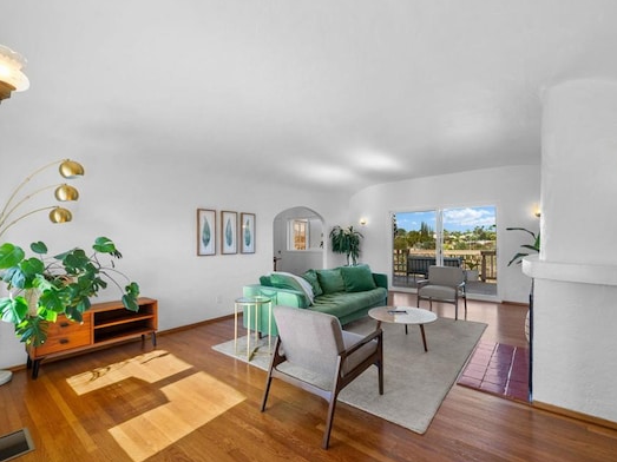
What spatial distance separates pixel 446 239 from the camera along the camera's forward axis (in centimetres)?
655

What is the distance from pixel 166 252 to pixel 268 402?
2.81m

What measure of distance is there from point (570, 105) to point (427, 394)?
255cm

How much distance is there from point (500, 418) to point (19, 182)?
4.92 meters

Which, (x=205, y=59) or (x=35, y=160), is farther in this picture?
(x=35, y=160)

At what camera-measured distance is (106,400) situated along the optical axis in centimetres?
246

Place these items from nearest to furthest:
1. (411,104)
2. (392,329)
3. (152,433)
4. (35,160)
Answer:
(152,433), (411,104), (35,160), (392,329)

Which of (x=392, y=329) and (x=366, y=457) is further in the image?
(x=392, y=329)

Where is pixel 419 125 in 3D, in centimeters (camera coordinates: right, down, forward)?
(123, -116, 335)

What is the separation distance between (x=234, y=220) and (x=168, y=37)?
359cm

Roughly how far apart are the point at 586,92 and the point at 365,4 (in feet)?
6.26

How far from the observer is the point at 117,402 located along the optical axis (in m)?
2.42

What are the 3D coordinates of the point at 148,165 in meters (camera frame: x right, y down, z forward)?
(-2.20, -0.89, 4.19)

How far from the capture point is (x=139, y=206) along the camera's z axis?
13.5 feet

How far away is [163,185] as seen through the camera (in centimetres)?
435

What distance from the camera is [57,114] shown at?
9.11 ft

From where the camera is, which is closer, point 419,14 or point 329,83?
point 419,14

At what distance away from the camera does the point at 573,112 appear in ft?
7.57

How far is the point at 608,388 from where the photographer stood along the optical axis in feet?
6.76

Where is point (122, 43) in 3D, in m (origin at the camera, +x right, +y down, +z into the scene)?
(-1.15, -1.16, 1.90)

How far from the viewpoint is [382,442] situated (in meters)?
1.92

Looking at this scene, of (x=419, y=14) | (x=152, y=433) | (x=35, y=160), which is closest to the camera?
(x=419, y=14)

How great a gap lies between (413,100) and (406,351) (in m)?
2.60
